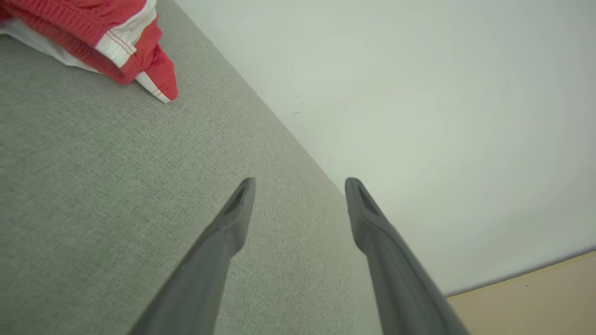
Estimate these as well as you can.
Input: Which is nearest the camera out of the spot at pixel (501, 224) and the garment located at (106, 42)?
Output: garment located at (106, 42)
Input: which one is more distant the spot at pixel (364, 134) or the spot at pixel (162, 24)
Output: spot at pixel (364, 134)
Input: Please estimate how far the spot at pixel (501, 224) lies from the spot at pixel (538, 165). [cm] Roughly is fine.
Output: 23
Input: Of the spot at pixel (516, 171) and the spot at pixel (396, 15), which sits deeper in the scene?
Output: spot at pixel (516, 171)
Input: distance from camera to the spot at pixel (538, 165) (cm)? Roughly is fine.
Output: 61
Input: How far is the spot at pixel (377, 74) from where the picture was taken (cm)? Roughly is fine.
Output: 53
